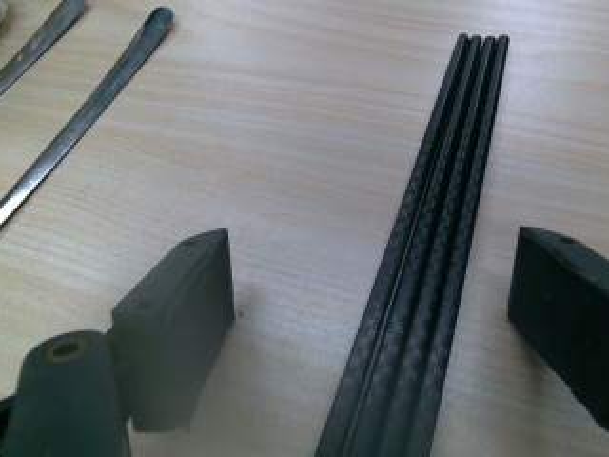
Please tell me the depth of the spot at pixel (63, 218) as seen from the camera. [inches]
About 5.0 inches.

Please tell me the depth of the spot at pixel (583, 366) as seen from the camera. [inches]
About 2.6 inches.

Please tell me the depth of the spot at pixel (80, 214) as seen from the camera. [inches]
About 5.0 inches.

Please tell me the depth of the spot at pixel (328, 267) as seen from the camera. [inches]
About 4.4 inches.

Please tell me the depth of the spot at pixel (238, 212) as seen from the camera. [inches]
About 4.8 inches.

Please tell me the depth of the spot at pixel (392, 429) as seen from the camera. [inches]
About 3.5 inches.

